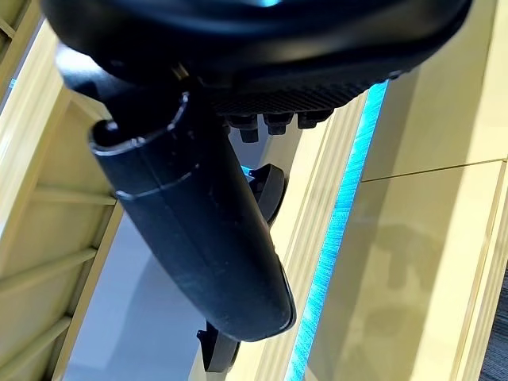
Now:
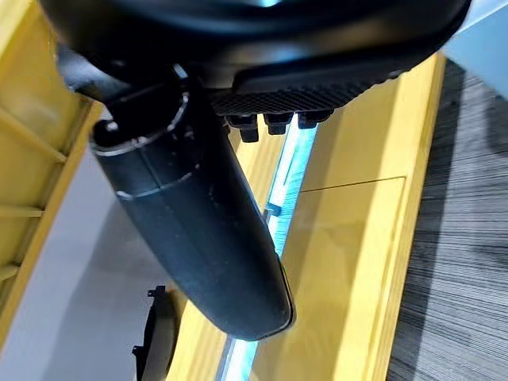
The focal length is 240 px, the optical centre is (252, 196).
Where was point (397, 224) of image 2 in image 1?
[495, 218]
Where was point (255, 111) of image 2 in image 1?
on the gripper
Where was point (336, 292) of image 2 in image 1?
[409, 295]
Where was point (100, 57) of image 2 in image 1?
on the gripper
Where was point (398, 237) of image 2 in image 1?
[496, 234]
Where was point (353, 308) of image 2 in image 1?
[434, 314]
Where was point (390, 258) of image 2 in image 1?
[486, 258]
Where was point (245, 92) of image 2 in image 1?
on the gripper
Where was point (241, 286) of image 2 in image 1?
on the gripper
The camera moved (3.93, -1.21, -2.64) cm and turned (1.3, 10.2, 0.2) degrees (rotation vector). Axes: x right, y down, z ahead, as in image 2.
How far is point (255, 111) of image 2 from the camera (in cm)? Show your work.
Match in image 1: it moves with the camera, so can't triangulate
Depth ≈ 7.9 cm
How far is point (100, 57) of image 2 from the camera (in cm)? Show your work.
Match in image 1: it moves with the camera, so can't triangulate
Depth ≈ 4.8 cm
